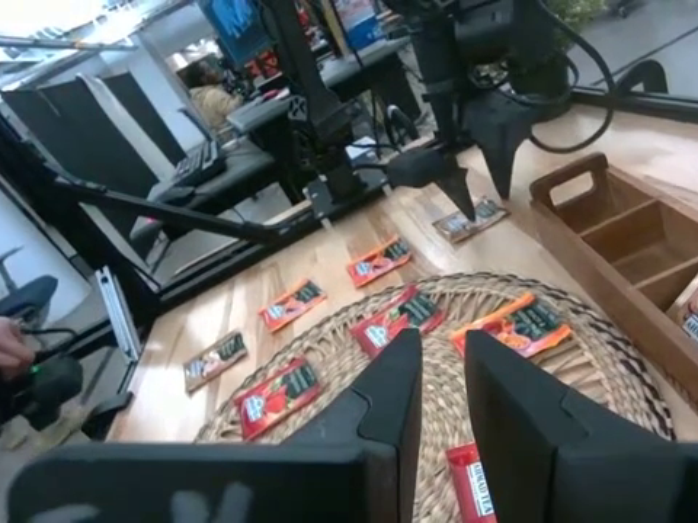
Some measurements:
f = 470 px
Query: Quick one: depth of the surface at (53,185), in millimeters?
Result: 671 millimeters
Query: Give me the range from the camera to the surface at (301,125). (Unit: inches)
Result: 26.7 inches
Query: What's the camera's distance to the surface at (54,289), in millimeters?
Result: 3400 millimeters
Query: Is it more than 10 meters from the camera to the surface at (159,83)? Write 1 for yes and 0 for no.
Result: 0
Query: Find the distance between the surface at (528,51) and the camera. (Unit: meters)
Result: 0.396 meters
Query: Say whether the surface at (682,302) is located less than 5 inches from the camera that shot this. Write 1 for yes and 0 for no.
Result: 0
